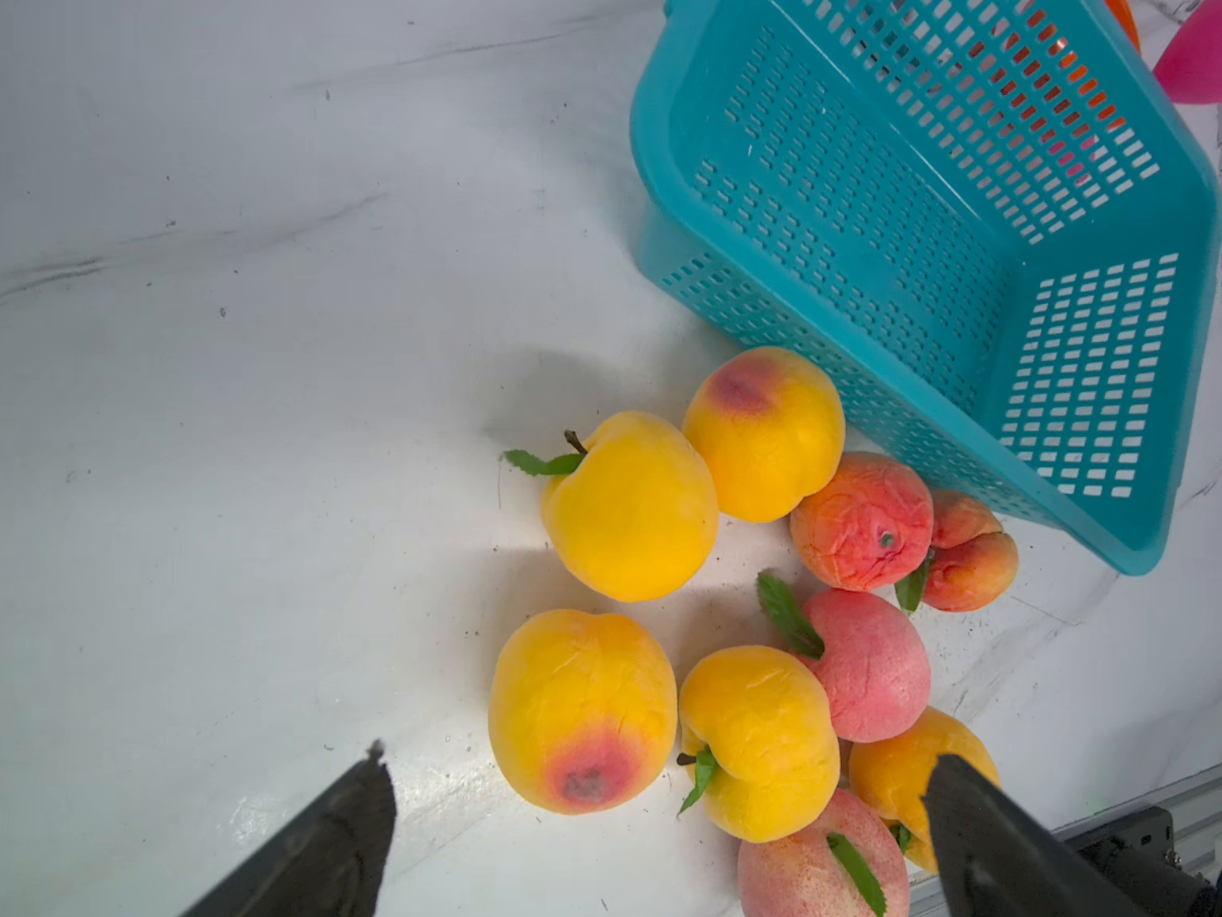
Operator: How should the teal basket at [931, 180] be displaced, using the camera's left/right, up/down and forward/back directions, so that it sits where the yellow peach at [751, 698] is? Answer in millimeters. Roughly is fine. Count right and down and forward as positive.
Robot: (-156, 285, -144)
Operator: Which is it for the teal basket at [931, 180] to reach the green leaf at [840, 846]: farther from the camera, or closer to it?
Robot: closer
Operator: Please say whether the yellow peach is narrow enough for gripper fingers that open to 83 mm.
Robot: yes
